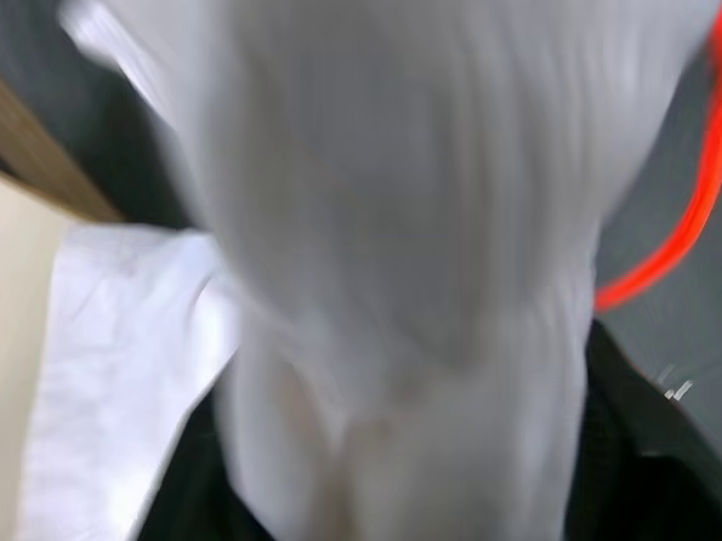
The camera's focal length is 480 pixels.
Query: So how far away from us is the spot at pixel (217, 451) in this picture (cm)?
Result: around 6.1 centimetres
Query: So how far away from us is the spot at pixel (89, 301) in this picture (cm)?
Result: around 23.7 centimetres
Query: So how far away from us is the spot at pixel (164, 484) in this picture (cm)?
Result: around 5.9 centimetres
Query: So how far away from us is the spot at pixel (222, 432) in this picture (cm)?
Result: around 6.3 centimetres
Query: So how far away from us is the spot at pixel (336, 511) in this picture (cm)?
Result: around 5.9 centimetres
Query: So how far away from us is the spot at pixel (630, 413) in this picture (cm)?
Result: around 6.1 centimetres
